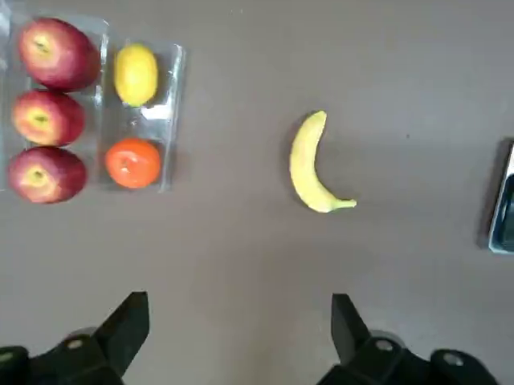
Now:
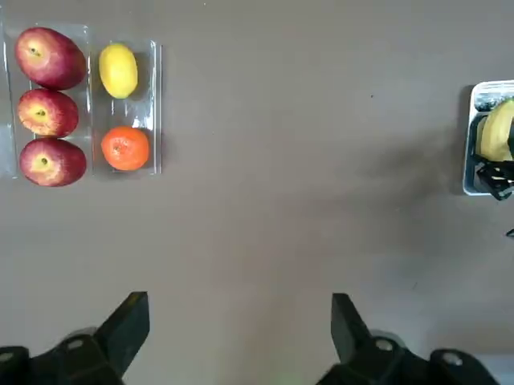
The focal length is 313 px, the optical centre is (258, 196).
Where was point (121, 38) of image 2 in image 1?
[142, 38]
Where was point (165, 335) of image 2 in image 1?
[150, 363]
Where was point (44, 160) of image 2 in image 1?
[38, 174]
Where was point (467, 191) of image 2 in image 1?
[493, 248]
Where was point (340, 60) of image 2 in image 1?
[382, 93]
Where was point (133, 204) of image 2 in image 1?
[133, 221]
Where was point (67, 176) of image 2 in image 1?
[63, 193]
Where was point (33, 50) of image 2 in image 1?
[40, 45]
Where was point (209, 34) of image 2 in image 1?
[242, 44]
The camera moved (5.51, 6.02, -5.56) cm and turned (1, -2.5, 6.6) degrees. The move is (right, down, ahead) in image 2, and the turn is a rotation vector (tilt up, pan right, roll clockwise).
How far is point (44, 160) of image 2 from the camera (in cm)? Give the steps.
In image 1: (38, 174)
Lens distortion: small
With the camera's turn undone = (38, 174) rotated by (-1, 2.5, -6.6) degrees = (57, 204)
Disparity in y = 204 − 160 = 44 px
Pixels from centre = 204 − 196 = 8 px
Depth = (focal length × move down − pixels from centre × move ahead) / disparity = (313 × 6.02 − 8 × (-5.56)) / 44 = (1884.26 − (-44.48)) / 44 = 1928.74 / 44 = 43.8 cm
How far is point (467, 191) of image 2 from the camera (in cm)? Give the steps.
In image 1: (493, 248)
Lens distortion: small
With the camera's turn undone = (493, 248) rotated by (-1, 2.5, -6.6) degrees = (521, 226)
Disparity in x = 521 − 467 = 54 px
Pixels from centre = 521 − 258 = 263 px
Depth = (focal length × move right − pixels from centre × move ahead) / disparity = (313 × 5.51 − 263 × (-5.56)) / 54 = (1724.63 − (-1462.28)) / 54 = 3186.91 / 54 = 59.0 cm
